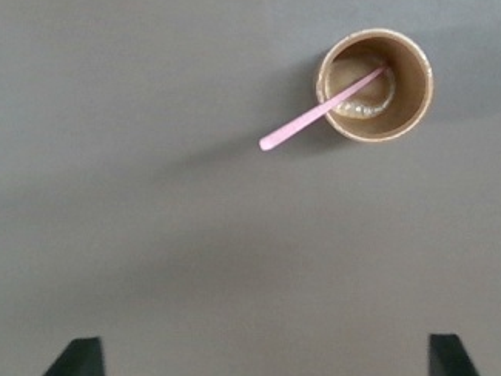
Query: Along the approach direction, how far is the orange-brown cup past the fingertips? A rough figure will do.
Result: 367 millimetres
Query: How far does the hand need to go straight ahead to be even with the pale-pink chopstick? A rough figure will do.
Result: 237 millimetres
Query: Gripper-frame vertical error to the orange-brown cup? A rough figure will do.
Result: 34 millimetres up
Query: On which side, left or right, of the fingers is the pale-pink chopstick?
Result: right
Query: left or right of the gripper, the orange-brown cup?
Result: right
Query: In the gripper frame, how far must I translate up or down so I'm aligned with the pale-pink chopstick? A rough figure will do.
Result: 44 millimetres up
